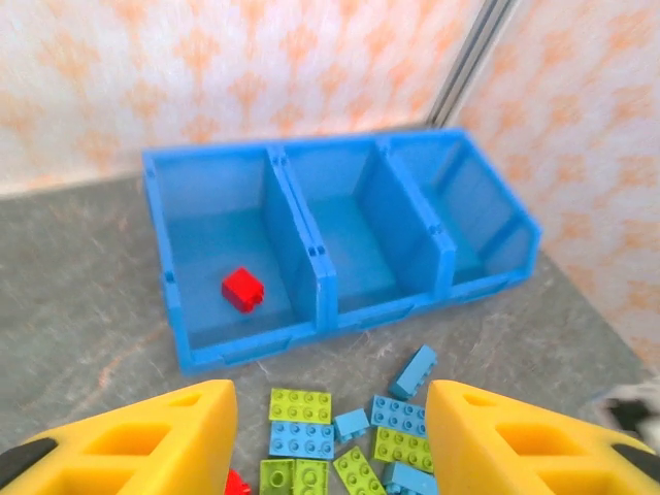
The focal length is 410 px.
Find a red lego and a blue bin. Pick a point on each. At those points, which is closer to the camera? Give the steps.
Red lego: at (241, 288), depth ≈ 46.5 cm
Blue bin: at (367, 231), depth ≈ 60.1 cm
Comparison: 46.5 < 60.1
Closer: red lego
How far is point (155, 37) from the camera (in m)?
0.475
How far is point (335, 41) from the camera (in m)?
0.597
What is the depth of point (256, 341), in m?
0.410
